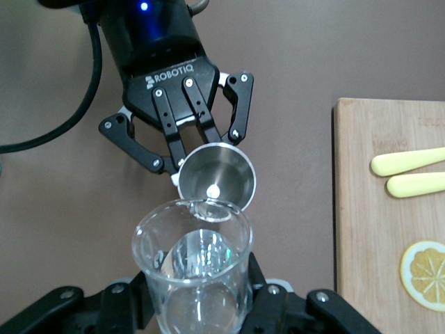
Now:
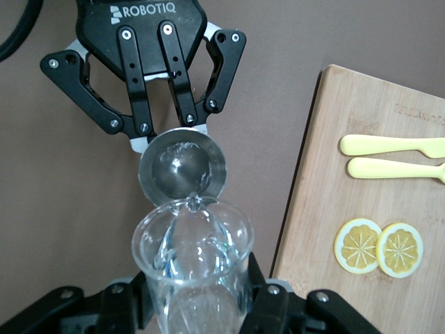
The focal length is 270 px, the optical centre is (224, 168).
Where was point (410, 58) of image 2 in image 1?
[419, 76]
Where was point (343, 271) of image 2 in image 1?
[424, 309]
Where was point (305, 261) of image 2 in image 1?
[372, 302]
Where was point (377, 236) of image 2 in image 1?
out of view
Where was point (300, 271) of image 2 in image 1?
[368, 315]
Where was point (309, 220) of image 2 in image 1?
[362, 253]
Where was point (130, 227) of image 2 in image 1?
hidden
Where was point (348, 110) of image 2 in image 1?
[369, 134]
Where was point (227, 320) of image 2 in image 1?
moved
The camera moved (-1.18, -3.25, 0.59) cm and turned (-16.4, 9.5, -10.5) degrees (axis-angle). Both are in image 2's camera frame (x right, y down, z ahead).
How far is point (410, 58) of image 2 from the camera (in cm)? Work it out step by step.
Match in image 1: (419, 76)
Lens distortion: small
Without the rotation = (419, 76) rotated by (16.4, -9.5, 10.5) degrees = (396, 31)
Shift in y = 31 - 58 = -27 px
Pixels from centre = 31 - 168 = -137 px
Depth = (focal length * move down - pixels from centre * move ahead) / shift = (270 * (-3.25) - (-137) * 0.59) / (-27) = (-877.5 - (-80.83)) / (-27) = -796.67 / (-27) = 29.5 cm
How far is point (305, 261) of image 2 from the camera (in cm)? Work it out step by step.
Match in image 1: (372, 302)
Lens distortion: small
Without the rotation = (372, 302) rotated by (16.4, -9.5, 10.5) degrees = (292, 227)
Shift in y = 227 - 261 = -34 px
Pixels from centre = 227 - 168 = 59 px
Depth = (focal length * move down - pixels from centre * move ahead) / shift = (270 * (-3.25) - 59 * 0.59) / (-34) = (-877.5 - 34.81) / (-34) = -912.31 / (-34) = 26.8 cm
